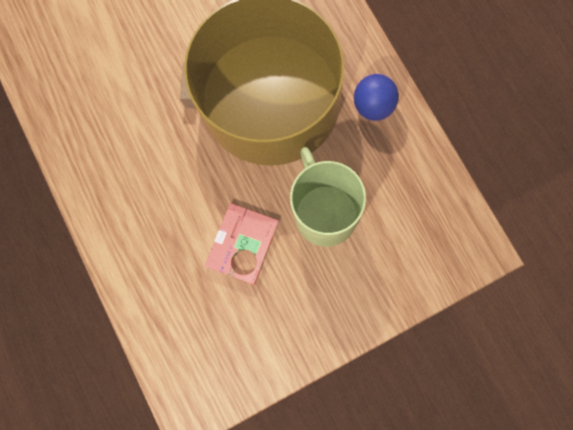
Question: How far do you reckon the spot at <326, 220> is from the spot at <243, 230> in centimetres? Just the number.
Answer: 12.2

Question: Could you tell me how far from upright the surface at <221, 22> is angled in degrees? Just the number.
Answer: 0

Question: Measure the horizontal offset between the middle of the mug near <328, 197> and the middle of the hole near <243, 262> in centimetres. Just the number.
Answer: 13.7

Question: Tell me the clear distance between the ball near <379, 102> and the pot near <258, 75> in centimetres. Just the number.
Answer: 1.8

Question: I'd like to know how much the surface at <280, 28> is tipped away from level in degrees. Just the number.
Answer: 90

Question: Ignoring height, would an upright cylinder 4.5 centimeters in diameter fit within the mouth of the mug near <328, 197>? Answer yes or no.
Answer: yes

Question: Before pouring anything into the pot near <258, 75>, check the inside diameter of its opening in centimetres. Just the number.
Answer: 20.8

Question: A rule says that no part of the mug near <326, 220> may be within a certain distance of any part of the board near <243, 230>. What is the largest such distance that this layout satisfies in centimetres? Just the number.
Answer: 2.4

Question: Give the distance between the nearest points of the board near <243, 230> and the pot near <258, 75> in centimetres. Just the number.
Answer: 7.0

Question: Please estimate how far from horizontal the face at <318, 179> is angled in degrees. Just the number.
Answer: 89

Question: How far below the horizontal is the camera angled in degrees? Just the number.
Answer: 77

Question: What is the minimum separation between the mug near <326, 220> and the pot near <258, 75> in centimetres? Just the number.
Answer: 0.9

